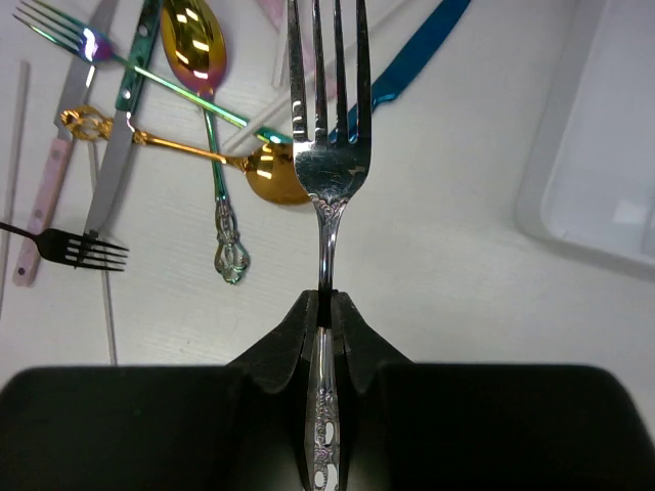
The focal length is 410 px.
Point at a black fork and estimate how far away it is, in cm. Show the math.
Position in the image: (72, 248)
Edges: (59, 262), (65, 231)
Size in pixels = √((65 − 59)² + (262 − 231)²) = 32 px
Physical size ≈ 2.3 cm
Depth = focal length × physical size / size in pixels = 410 × 2.3 / 32 = 29.5 cm
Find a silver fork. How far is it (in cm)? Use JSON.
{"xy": [330, 153], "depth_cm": 14.0}
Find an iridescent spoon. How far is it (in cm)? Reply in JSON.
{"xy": [194, 41], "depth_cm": 26.2}
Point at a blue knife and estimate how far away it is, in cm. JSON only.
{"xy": [409, 61], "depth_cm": 27.5}
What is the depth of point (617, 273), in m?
0.28
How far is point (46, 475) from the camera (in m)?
0.03
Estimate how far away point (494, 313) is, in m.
0.28
